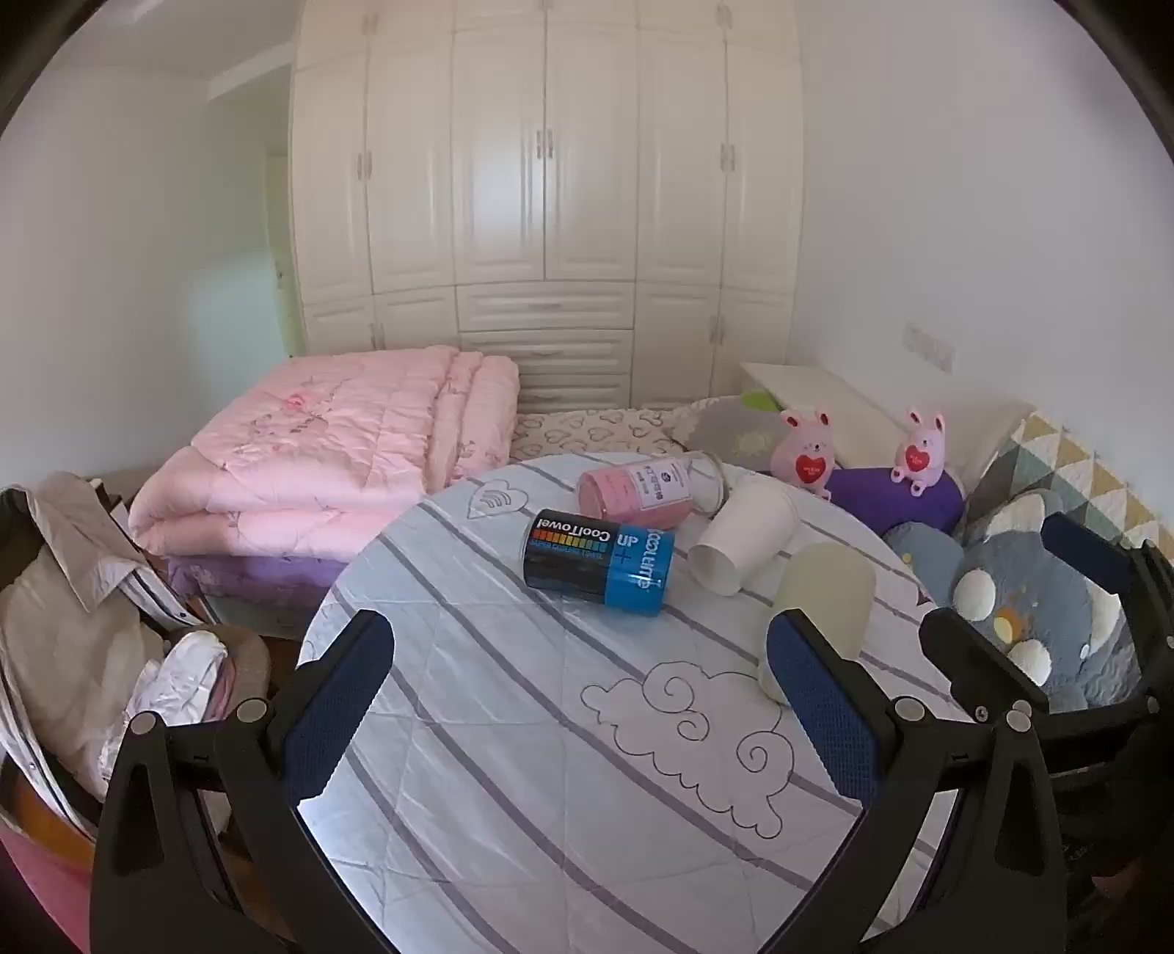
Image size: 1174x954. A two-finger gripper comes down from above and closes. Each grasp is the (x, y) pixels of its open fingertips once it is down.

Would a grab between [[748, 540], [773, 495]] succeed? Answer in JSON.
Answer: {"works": false, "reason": "slips"}

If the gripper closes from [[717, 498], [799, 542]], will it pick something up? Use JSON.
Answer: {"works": true}

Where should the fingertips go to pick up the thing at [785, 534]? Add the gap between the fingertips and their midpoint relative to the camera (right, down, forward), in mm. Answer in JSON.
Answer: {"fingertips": [[704, 517], [773, 570]], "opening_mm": 84, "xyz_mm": [135, 50, 362]}

